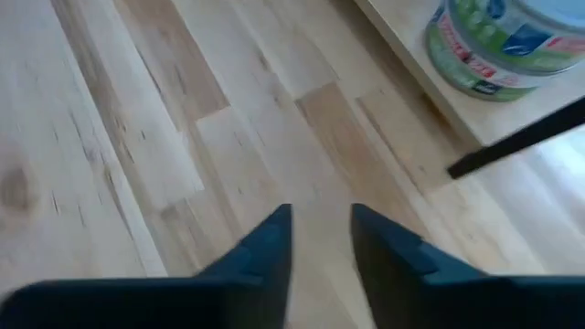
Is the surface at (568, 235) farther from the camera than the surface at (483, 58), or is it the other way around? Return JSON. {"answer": "surface at (568, 235)"}
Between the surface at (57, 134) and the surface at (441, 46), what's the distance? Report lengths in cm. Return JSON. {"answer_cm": 27.9}
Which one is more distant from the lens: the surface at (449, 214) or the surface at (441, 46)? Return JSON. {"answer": "surface at (449, 214)"}
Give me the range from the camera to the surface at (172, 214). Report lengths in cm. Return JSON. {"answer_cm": 20.7}
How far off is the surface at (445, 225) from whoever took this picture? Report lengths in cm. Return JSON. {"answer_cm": 22.2}
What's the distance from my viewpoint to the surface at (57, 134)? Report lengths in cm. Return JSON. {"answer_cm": 21.6}
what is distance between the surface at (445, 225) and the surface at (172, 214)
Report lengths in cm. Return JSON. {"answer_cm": 20.0}
